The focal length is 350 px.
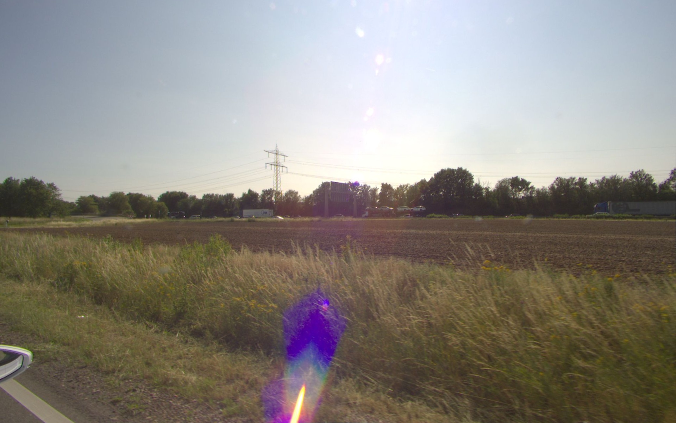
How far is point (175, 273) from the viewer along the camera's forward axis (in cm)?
689

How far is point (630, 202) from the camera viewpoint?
3042 inches

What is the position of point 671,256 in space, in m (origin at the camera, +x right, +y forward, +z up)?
(10.24, 10.62, -1.13)

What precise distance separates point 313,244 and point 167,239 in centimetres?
922

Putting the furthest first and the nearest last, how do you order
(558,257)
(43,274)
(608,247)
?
(608,247)
(558,257)
(43,274)

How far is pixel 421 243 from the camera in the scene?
47.3ft

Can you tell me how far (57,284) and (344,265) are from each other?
23.2 feet

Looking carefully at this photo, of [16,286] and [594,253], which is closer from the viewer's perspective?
[16,286]

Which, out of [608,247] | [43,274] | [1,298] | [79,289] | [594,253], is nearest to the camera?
[1,298]

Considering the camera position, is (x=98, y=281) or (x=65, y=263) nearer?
(x=98, y=281)

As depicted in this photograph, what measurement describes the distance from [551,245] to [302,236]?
11.7 metres

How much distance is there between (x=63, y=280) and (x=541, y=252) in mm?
13355

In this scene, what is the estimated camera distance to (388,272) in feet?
19.5

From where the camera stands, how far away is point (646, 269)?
8.35 meters

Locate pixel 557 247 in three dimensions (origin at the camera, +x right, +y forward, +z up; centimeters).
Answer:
(799, 1263, -106)

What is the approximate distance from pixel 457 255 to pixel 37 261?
12250mm

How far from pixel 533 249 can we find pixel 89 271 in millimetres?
13474

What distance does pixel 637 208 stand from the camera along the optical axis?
251ft

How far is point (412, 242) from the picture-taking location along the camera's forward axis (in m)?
14.9

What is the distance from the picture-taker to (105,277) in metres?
7.66

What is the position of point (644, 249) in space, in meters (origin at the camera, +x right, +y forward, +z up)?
(11.03, 12.45, -1.09)

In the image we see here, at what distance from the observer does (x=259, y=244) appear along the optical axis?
14945mm

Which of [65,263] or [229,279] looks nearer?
[229,279]
